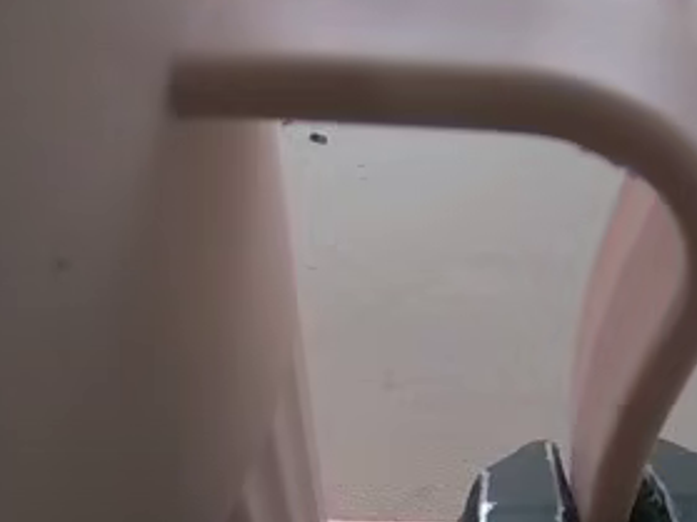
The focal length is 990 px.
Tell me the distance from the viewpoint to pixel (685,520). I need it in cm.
around 7.0 centimeters

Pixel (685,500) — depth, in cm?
around 7.2 centimeters

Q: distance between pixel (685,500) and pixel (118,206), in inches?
around 1.8 inches

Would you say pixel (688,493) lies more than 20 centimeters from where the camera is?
no

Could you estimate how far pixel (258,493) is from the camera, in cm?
around 8.2 centimeters

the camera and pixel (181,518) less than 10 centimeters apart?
yes

